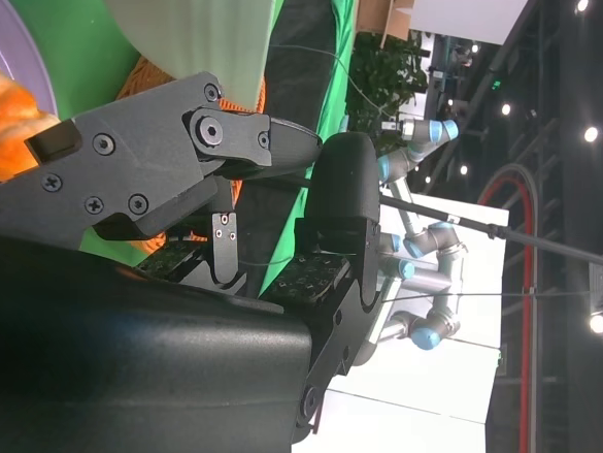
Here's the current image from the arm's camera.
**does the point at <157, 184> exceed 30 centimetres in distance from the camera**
no

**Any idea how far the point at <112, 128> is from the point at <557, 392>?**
Approximately 435.3 centimetres.

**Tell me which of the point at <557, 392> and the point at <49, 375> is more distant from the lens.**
It would be the point at <557, 392>.

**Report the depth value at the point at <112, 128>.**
That's 9.9 centimetres.

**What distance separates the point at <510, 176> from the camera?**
About 510.1 centimetres from the camera.

